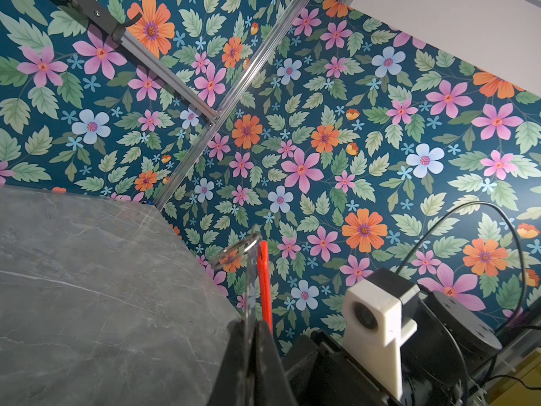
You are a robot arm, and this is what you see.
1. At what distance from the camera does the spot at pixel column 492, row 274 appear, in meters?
0.602
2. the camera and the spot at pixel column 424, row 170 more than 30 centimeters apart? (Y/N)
Y
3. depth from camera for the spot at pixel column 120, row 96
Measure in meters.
0.553
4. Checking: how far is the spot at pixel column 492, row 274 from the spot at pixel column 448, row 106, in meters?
0.417
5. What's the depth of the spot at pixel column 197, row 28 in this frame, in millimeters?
599
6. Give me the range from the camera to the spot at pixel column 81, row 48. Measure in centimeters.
44.1
